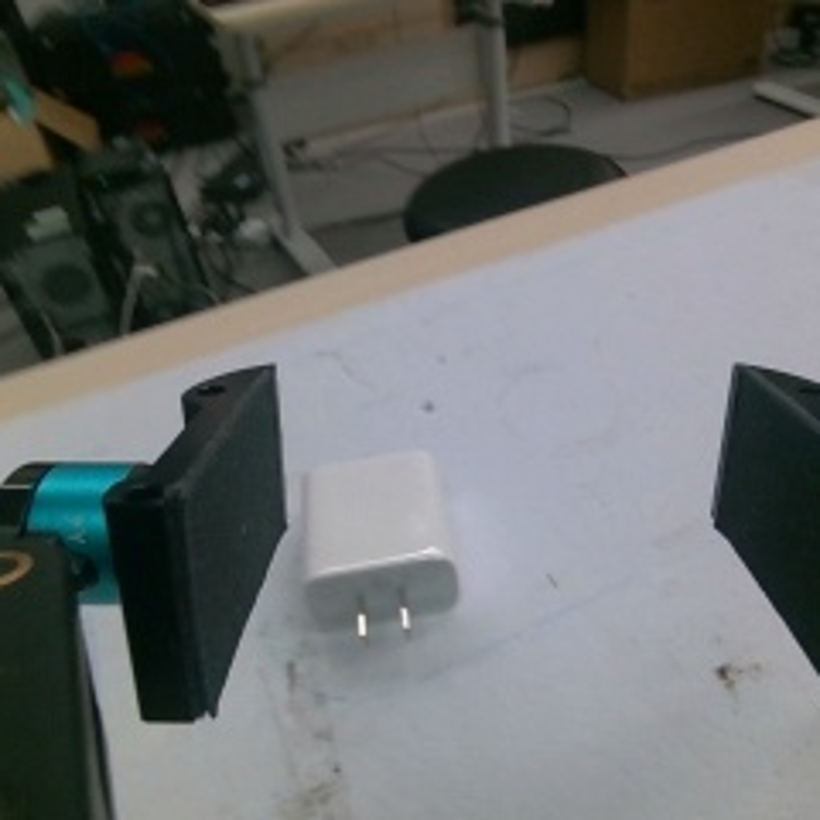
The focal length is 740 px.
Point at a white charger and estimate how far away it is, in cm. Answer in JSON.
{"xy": [380, 531], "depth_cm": 22.8}
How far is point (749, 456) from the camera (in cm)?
10.8
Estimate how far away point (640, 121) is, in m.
2.347
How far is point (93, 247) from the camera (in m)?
1.369
